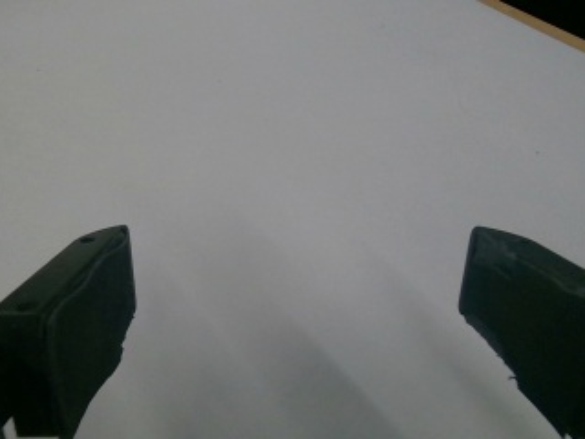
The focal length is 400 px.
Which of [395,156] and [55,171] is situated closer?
[55,171]

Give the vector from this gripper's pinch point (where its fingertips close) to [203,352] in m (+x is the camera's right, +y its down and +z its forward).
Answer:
(-0.028, 0.034, 0.008)

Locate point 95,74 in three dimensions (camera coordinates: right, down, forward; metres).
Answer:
(-0.102, -0.076, 0.198)

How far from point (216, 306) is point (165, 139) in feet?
0.28

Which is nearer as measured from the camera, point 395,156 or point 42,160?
point 42,160

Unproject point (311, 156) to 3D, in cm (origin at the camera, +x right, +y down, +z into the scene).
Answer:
(0.9, -3.0, 18.9)

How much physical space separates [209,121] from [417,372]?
0.14 metres

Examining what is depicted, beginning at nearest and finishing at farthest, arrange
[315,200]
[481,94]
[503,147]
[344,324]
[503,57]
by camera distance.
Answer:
[344,324] → [315,200] → [503,147] → [481,94] → [503,57]

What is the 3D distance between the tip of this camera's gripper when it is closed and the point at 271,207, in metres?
0.05

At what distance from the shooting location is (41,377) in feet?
0.19

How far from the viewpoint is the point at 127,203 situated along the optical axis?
15.0 centimetres

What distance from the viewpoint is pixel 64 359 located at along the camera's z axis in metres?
0.06

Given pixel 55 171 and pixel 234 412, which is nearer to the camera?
pixel 234 412

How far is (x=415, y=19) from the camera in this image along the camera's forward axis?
1.039ft

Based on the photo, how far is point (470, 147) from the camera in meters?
0.22

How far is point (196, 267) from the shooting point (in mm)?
138

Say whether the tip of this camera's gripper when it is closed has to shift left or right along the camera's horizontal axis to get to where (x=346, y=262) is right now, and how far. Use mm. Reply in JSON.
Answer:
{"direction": "right", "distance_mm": 20}

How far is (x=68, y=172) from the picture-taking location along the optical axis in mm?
154

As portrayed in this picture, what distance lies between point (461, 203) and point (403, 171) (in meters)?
0.03

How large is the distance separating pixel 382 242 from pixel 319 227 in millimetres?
26

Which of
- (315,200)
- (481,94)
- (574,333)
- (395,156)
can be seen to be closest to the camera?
(574,333)

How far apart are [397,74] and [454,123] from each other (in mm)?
51

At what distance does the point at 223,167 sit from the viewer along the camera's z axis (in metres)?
0.17

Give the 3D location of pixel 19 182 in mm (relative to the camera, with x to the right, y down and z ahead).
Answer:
(-106, -15, 146)

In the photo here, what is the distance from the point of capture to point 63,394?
0.198 feet

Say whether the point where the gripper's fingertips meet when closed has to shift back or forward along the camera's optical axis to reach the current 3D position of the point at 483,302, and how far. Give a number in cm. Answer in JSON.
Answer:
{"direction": "back", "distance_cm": 2.1}

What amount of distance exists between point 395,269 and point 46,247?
0.13 meters
